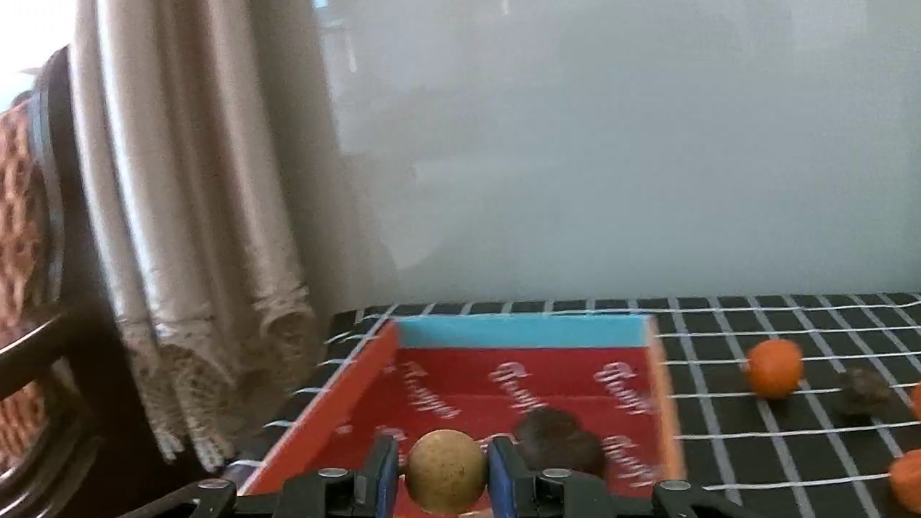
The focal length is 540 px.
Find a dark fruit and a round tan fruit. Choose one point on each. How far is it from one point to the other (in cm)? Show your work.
Dark fruit: pixel (557, 442), depth ≈ 25.7 cm
Round tan fruit: pixel (446, 469), depth ≈ 12.7 cm
Gap in the image plane ≈ 5.9 cm
Depth gap = 25.7 - 12.7 = 13.0 cm
Straight-line distance = √(gap in the image plane² + depth gap²) = √(5.9² + 13.0²) = 14.3 cm
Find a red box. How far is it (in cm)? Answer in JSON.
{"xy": [343, 399], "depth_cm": 28.4}
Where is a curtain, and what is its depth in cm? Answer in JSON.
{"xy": [154, 145], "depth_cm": 44.0}
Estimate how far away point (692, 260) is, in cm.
48.6
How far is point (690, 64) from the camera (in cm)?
42.1
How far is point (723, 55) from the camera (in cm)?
40.9
